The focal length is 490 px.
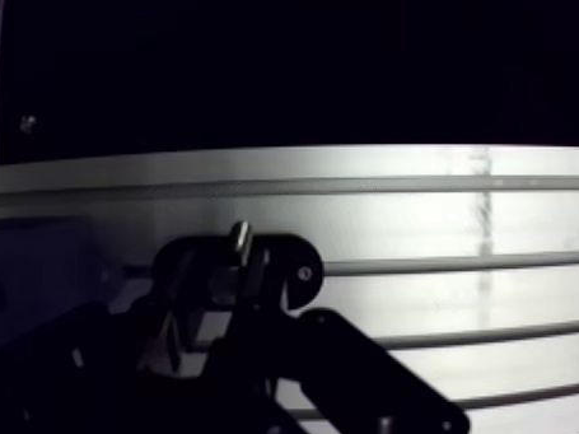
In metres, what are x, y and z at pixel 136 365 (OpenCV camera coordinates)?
(-0.035, 0.034, 0.104)

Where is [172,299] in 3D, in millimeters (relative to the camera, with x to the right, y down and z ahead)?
(-35, 25, 141)

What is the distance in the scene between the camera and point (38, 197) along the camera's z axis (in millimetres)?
302

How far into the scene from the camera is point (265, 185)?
296mm

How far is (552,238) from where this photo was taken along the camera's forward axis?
0.28 meters

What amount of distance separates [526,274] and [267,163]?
180 millimetres

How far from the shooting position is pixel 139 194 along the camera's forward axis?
300 mm

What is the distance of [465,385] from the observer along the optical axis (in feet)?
0.98

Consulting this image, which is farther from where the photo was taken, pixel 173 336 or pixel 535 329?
pixel 535 329

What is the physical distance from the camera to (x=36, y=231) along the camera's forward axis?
0.756ft

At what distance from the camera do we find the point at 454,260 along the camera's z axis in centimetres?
29.4

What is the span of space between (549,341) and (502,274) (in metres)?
0.07

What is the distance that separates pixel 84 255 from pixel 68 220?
2.4 centimetres

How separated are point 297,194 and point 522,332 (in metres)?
0.18

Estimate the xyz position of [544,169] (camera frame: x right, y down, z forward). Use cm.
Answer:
(16.2, -3.1, 28.1)

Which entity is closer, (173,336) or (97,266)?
(173,336)

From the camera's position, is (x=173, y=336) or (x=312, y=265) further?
(x=312, y=265)

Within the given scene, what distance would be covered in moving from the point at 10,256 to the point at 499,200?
28.7cm

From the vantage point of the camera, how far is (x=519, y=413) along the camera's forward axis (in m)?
0.30

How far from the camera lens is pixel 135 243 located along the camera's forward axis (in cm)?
29.9

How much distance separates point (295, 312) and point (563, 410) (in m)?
0.21
